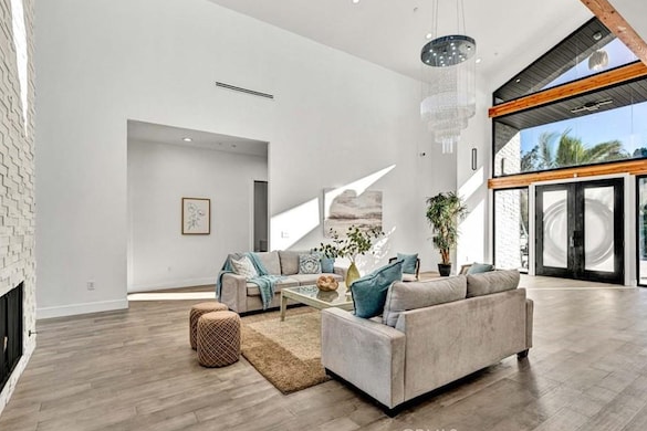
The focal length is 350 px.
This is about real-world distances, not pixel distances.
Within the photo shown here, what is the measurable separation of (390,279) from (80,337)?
3566mm

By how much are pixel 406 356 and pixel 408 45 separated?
709cm

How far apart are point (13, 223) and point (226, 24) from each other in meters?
4.74

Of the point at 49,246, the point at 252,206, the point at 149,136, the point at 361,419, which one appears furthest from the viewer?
the point at 252,206

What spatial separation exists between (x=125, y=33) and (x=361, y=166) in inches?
196

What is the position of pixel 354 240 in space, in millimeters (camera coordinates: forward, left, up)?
(4547, -408, -323)

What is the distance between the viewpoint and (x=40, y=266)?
4.67 m

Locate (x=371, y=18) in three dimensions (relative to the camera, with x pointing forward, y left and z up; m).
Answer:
(6.58, -0.91, 3.78)

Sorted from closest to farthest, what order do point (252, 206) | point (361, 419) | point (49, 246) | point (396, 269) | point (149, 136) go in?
point (361, 419), point (396, 269), point (49, 246), point (149, 136), point (252, 206)

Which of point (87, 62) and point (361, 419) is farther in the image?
point (87, 62)

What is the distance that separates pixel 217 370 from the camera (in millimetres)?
3085

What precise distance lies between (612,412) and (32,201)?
5370 mm

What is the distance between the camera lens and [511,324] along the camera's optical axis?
310 centimetres

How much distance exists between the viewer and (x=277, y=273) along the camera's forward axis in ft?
19.0

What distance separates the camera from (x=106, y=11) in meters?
5.04

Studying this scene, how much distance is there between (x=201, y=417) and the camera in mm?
2352

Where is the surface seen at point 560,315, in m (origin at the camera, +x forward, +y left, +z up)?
(4.87, -3.32, -1.40)

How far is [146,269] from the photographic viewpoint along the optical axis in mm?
6404

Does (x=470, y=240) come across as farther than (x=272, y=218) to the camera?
Yes

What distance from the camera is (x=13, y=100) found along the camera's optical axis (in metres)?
2.83

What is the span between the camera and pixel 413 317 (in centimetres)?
238

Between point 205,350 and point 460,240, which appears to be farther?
point 460,240

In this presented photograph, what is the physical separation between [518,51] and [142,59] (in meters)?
8.28
